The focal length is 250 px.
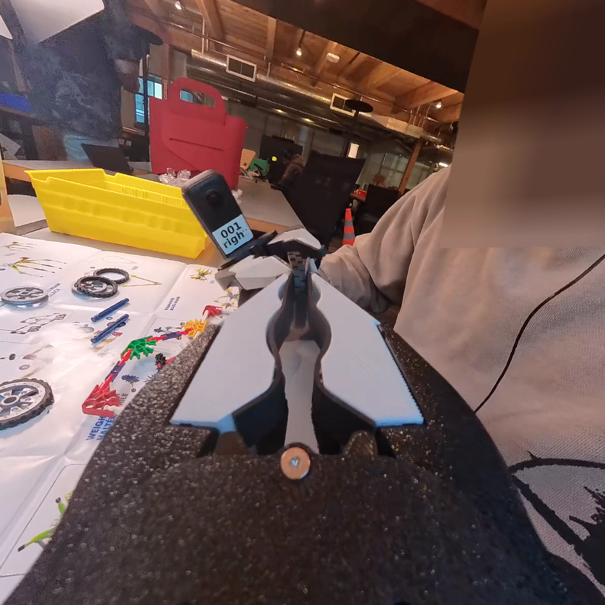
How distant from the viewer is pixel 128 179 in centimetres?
61.9

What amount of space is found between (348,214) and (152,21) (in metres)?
6.012

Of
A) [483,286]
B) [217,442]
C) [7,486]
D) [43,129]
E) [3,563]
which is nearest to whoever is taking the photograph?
[217,442]

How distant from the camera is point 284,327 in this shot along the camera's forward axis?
0.345 ft

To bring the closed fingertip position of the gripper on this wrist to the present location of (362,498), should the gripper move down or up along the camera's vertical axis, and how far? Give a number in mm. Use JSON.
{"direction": "down", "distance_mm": 51}

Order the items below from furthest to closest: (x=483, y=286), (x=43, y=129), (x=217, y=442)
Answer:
(x=43, y=129) → (x=483, y=286) → (x=217, y=442)

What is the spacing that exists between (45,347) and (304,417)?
267 mm

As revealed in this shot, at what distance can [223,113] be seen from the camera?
938 mm

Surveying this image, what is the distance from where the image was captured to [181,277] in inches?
17.54

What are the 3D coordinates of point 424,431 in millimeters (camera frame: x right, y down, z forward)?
(30, 31, 62)

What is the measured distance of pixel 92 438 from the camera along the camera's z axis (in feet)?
0.629

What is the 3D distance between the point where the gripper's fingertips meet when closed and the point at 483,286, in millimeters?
188

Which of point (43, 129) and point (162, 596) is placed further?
point (43, 129)

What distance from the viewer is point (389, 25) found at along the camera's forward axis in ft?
10.069

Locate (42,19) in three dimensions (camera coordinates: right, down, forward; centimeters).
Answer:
(-47.2, -51.4, 46.0)

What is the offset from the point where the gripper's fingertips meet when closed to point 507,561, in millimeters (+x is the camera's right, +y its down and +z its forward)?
(32, 55, -112)

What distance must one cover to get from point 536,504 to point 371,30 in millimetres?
4588

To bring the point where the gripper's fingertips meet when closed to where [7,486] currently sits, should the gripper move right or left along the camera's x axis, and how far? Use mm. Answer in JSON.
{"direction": "left", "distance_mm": 182}

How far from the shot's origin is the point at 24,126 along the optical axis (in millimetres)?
2293

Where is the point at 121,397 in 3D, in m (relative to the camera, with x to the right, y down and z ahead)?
(-0.162, 0.084, 0.226)

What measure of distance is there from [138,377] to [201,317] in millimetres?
123

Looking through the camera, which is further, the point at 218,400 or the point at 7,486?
the point at 7,486

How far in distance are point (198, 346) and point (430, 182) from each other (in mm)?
384

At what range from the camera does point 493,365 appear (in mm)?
209

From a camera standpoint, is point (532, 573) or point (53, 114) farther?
point (53, 114)

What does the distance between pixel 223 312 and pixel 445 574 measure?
367 mm

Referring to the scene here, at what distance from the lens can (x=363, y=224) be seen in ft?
12.219
